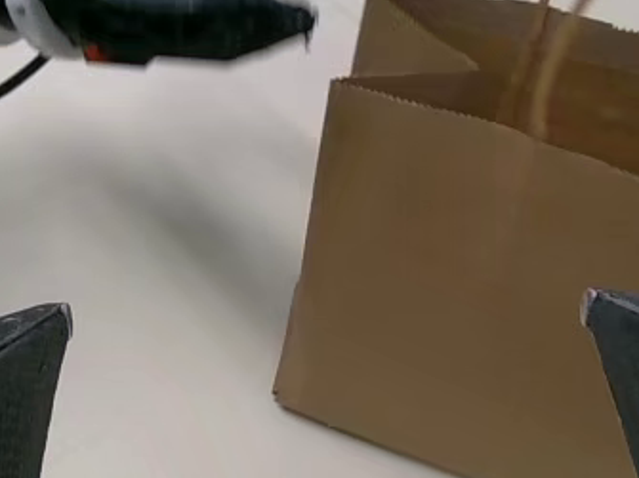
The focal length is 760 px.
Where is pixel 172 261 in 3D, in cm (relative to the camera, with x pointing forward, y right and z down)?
(36.1, -7.1, 1.1)

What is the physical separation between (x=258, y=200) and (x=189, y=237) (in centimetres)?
4.1

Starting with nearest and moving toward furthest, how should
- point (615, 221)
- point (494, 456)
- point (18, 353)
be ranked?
point (18, 353), point (615, 221), point (494, 456)

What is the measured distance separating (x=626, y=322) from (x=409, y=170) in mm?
122

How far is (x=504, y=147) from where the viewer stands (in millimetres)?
199

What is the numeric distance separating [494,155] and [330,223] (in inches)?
2.29

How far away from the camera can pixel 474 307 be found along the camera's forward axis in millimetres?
236

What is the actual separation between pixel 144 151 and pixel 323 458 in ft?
0.65

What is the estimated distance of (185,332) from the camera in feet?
1.10

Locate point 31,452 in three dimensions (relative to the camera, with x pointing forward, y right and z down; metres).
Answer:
(0.085, -0.033, 0.025)

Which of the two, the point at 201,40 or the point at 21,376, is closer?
the point at 21,376

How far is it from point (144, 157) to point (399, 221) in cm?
21.7

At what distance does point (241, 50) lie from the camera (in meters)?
0.25

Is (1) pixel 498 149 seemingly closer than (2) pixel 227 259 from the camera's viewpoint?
Yes

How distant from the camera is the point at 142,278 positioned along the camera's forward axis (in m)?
0.35

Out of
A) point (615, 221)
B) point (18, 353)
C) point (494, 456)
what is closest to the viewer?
point (18, 353)

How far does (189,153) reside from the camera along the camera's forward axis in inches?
15.96

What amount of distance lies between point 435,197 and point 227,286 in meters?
0.16

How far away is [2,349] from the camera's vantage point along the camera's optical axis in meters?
0.08

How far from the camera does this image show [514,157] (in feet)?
0.66

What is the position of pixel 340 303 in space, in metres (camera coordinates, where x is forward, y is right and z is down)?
(0.258, 0.007, 0.022)

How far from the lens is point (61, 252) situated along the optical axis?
1.189 feet
